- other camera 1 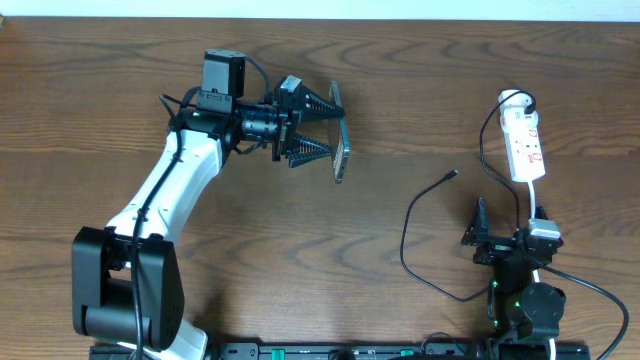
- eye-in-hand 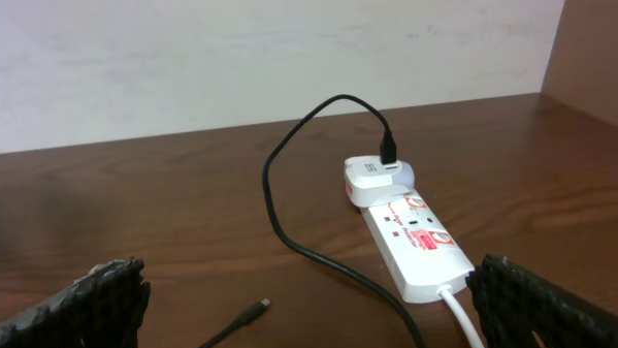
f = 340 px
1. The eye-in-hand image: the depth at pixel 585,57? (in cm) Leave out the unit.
56.2
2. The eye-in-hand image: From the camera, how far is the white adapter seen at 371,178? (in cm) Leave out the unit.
34.4
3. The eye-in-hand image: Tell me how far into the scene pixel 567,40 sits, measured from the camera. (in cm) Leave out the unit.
59.0
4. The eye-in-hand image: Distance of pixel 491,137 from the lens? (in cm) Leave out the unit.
51.4
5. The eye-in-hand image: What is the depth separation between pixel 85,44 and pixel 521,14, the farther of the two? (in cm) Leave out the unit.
8.1
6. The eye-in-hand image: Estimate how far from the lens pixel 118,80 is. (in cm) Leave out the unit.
53.8
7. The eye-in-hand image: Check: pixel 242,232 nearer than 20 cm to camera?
no
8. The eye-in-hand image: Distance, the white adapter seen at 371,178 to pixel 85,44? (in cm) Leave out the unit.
48.9
